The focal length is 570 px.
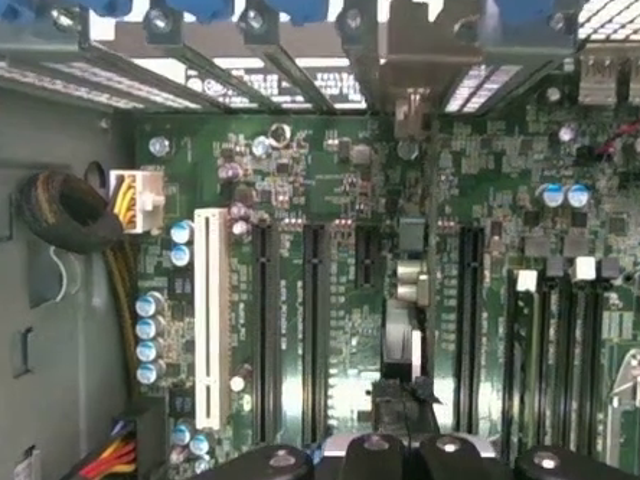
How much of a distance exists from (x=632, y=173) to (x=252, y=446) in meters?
0.185

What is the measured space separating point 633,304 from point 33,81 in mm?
222

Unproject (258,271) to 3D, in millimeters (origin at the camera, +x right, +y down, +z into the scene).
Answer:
(-24, 13, 231)

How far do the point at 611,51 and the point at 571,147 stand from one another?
0.042m

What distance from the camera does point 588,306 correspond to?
8.43 inches

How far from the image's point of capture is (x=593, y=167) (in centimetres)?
21.2

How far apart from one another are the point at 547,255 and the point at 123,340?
0.175 m

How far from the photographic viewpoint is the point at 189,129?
23.3 cm

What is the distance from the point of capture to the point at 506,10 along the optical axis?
10.4cm

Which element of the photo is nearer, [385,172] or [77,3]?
[77,3]

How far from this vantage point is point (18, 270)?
0.602 feet

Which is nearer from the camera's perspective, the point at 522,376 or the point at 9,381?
the point at 9,381

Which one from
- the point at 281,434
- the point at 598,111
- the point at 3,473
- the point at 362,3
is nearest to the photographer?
the point at 362,3

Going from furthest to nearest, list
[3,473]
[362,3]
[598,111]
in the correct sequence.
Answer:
[598,111] → [3,473] → [362,3]

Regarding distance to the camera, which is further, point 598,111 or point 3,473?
point 598,111

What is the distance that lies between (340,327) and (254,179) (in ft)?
0.228

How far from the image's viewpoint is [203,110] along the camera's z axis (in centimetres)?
22.7

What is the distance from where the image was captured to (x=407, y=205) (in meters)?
0.224

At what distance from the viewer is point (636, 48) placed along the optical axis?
0.176 meters

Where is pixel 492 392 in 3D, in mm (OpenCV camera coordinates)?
(70, 62, 225)

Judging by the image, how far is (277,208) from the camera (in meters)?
0.231

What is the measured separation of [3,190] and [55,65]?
5.1 cm

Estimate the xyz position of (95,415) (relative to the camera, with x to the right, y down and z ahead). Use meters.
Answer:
(-0.086, 0.068, 0.229)
